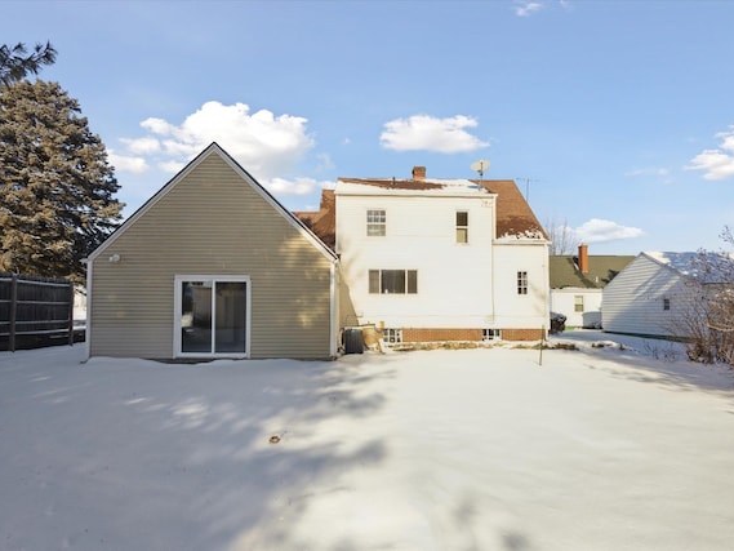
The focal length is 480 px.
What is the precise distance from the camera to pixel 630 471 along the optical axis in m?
4.88

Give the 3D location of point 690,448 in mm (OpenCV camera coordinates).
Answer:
(3769, 2011, 5575)

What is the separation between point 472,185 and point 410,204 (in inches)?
125

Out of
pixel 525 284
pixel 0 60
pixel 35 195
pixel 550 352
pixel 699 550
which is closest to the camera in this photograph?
pixel 699 550

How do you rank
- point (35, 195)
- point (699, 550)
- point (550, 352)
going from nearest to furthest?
point (699, 550)
point (550, 352)
point (35, 195)

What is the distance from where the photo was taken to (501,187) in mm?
22492

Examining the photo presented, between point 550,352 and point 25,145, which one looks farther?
point 25,145

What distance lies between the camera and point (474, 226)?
1869 centimetres

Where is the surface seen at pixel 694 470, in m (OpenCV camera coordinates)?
(3.33, 1.98, 4.87)

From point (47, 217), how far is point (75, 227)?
1.96m

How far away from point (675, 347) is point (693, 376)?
8.39 meters

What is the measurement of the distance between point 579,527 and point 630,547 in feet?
1.22

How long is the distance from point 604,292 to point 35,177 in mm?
31572

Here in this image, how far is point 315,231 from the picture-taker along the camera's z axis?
68.4 ft

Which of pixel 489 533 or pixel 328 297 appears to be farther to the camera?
pixel 328 297

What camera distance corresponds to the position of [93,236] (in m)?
24.8

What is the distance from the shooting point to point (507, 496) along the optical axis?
4.30 metres

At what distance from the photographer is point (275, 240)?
13020 mm

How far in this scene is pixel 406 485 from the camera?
4548 millimetres

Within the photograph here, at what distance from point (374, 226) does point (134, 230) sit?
28.6ft

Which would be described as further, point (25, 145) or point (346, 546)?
point (25, 145)

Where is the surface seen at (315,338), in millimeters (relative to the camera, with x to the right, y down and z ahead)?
(-1389, 1701, 12889)

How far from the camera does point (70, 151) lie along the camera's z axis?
24.5 meters
